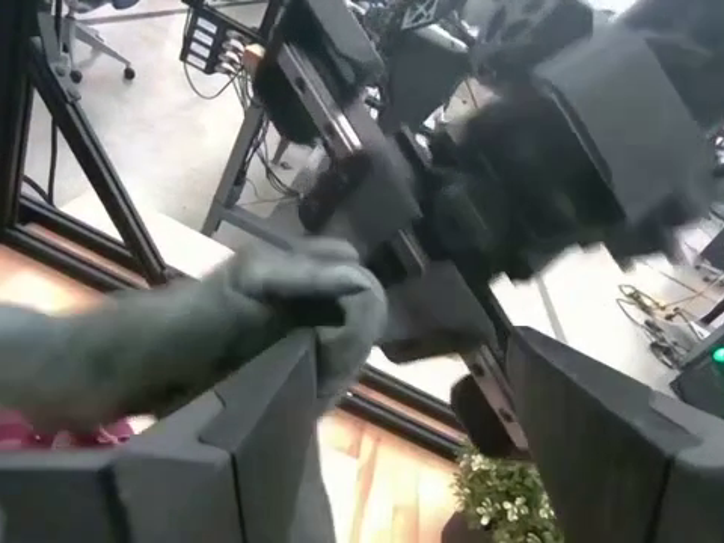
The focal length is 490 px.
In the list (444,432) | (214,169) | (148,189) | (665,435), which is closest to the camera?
(665,435)

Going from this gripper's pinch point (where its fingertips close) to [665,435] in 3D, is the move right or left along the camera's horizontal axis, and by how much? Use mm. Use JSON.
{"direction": "right", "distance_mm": 29}

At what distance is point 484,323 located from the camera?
0.164 m

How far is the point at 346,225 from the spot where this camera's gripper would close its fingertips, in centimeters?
7.0

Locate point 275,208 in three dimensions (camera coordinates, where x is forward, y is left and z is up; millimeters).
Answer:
(2111, 373, 270)

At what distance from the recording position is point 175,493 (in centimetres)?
4.8

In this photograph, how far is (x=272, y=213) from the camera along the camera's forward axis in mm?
2074

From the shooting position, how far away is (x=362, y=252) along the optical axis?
0.162 metres

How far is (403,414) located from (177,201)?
183.7cm

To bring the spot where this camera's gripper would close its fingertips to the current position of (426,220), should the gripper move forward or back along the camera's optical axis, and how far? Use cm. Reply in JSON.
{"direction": "forward", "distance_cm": 5.6}

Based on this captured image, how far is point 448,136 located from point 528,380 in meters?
0.100

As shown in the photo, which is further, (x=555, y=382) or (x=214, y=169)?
(x=214, y=169)

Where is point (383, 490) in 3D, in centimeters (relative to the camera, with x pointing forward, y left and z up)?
(54.1, -2.4, -24.2)

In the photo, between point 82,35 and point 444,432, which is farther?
point 82,35

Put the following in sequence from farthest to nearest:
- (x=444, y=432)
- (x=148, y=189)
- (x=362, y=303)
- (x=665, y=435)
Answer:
(x=148, y=189) → (x=444, y=432) → (x=362, y=303) → (x=665, y=435)

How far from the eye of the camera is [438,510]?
55.4 cm

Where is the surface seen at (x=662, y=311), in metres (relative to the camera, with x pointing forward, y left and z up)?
(3.895, -2.387, -0.317)

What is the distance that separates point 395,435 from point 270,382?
0.570 meters

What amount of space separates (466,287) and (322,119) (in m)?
0.079

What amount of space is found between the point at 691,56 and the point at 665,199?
5.2 cm

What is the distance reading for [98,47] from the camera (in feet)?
9.167

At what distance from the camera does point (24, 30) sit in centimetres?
43.1

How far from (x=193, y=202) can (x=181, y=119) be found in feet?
2.766

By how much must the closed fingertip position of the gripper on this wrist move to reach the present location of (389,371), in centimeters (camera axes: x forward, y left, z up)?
(57.2, -2.9, -12.1)

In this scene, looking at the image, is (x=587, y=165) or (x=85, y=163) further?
(x=85, y=163)

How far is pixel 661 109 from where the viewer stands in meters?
0.135

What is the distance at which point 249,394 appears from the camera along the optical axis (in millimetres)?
72
